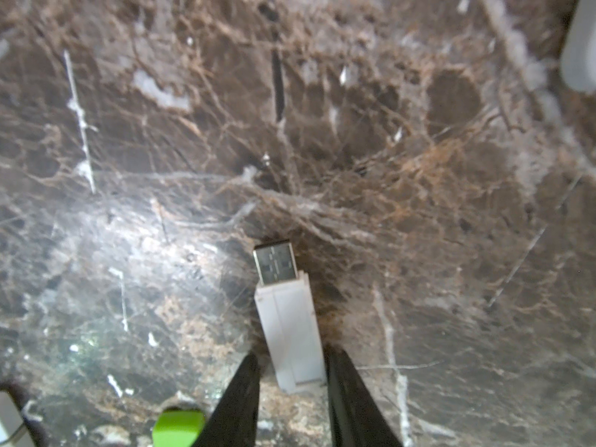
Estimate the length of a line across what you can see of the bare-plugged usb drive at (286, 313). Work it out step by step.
True size ≈ 4.8 cm
Edges: (272, 243), (302, 390)
Apparent size = sqrt((302 - 272)^2 + (390 - 243)^2) = 150 px
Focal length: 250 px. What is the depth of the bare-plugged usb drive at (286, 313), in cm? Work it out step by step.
Distance = focal length * true size / apparent size = 250 * 4.8 / 150 = 8.0 cm
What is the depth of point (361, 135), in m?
0.07
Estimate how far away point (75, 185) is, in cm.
7.5
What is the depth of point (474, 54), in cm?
6.7
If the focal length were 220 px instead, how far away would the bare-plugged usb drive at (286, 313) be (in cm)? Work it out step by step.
Distance = focal length * true size / apparent size = 220 * 4.8 / 150 = 7.0 cm
